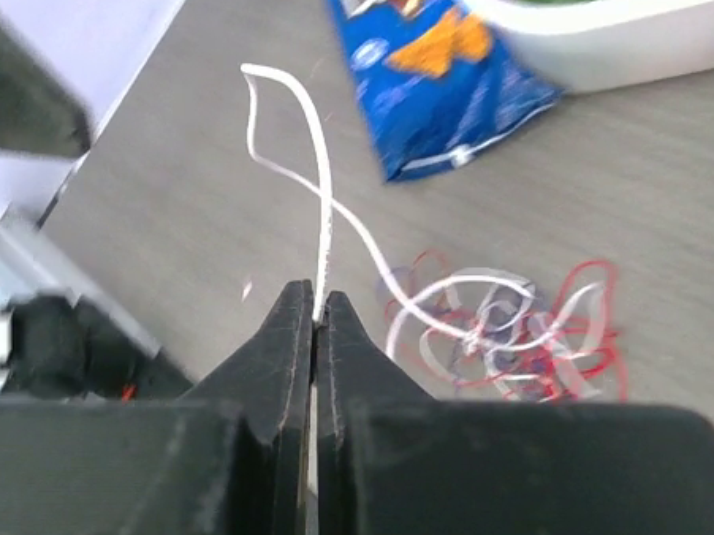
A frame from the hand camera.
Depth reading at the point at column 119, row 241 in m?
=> 0.685
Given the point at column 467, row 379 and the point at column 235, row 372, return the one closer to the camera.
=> point at column 235, row 372
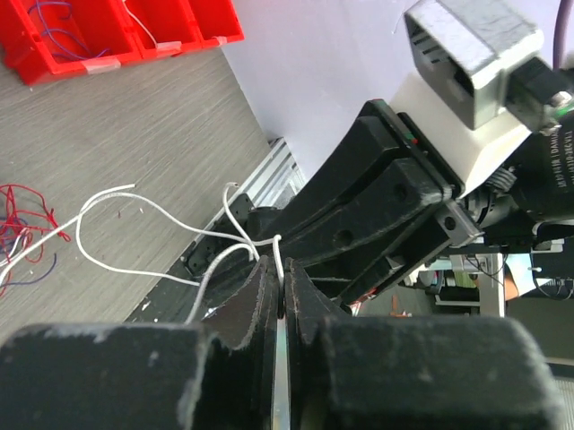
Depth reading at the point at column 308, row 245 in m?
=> 0.167
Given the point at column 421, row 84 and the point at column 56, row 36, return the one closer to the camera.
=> point at column 421, row 84
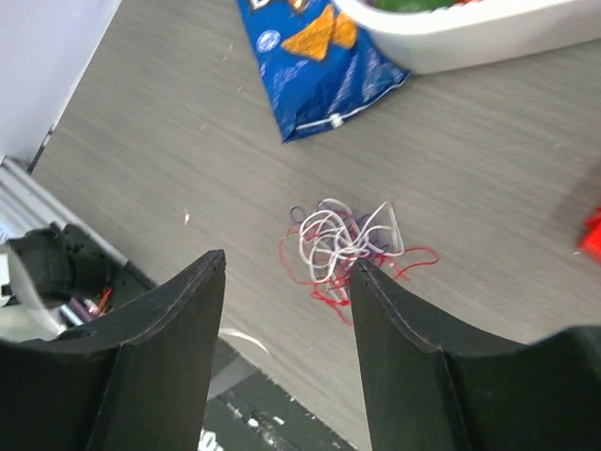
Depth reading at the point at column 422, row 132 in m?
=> 0.449
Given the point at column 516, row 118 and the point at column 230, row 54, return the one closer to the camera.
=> point at column 516, row 118
